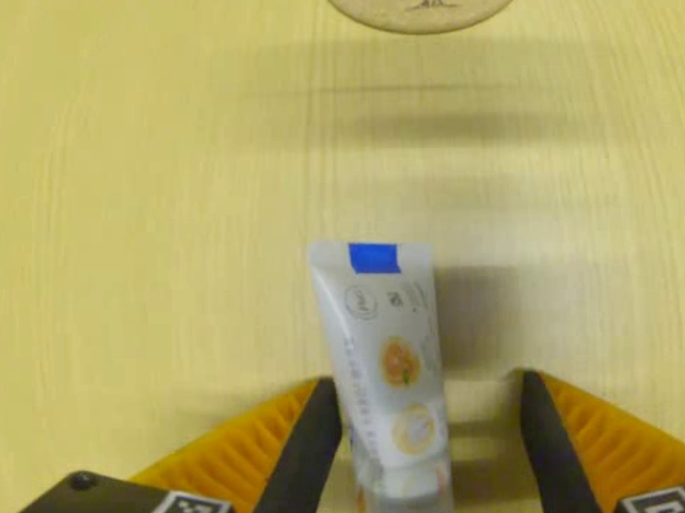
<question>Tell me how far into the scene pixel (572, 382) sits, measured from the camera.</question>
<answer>Pixel (572, 382) sits about 146 millimetres away.</answer>
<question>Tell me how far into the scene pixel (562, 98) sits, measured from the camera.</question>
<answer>Pixel (562, 98) sits about 154 millimetres away.</answer>
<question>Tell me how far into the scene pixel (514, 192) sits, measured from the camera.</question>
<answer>Pixel (514, 192) sits about 155 millimetres away.</answer>
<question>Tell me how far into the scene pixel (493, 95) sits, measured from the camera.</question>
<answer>Pixel (493, 95) sits about 159 millimetres away.</answer>
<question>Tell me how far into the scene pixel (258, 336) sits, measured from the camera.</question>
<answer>Pixel (258, 336) sits about 168 millimetres away.</answer>
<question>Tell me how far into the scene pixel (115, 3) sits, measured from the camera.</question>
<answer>Pixel (115, 3) sits about 199 millimetres away.</answer>
